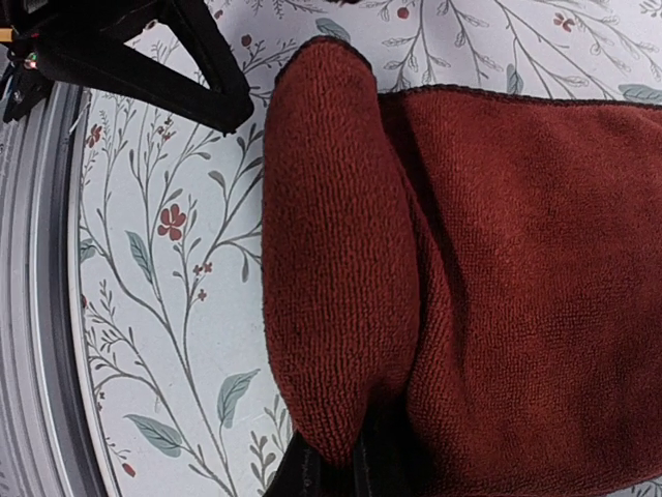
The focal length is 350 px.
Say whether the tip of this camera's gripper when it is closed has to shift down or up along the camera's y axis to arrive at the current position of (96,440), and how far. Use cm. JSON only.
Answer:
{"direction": "down", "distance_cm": 4.6}

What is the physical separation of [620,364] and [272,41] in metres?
0.197

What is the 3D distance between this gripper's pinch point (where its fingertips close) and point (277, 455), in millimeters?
38

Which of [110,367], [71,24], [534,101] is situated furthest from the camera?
[110,367]

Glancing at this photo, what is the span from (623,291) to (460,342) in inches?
2.42

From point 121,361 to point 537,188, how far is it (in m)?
0.183

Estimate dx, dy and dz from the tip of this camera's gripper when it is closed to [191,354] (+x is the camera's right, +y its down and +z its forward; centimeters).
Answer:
(-5.7, -0.9, 3.4)

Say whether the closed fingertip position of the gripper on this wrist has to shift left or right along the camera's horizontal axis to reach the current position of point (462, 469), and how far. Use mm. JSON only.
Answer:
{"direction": "right", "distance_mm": 37}

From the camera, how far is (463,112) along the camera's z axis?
11.4 centimetres

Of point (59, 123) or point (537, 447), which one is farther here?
point (59, 123)

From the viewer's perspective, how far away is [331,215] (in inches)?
3.12

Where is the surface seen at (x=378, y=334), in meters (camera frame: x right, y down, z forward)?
(0.010, 0.019, 0.075)

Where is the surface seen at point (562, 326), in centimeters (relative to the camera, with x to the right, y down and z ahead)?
(7.3, 2.6, 9.4)

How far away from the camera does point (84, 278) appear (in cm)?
14.9

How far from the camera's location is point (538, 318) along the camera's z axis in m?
0.097

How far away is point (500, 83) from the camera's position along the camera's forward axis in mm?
121

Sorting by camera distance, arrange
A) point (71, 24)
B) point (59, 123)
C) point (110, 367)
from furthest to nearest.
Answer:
point (59, 123)
point (110, 367)
point (71, 24)

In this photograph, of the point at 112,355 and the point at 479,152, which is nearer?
the point at 479,152

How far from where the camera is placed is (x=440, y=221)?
10.8 cm

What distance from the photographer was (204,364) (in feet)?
0.413

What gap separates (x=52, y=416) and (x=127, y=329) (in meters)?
0.092

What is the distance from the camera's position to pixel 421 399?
8.9cm

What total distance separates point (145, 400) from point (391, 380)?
0.112 metres

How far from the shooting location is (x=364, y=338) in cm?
7.4

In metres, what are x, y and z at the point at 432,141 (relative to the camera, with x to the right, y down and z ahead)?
(0.034, -0.035, 0.112)

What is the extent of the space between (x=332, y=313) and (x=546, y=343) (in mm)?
72
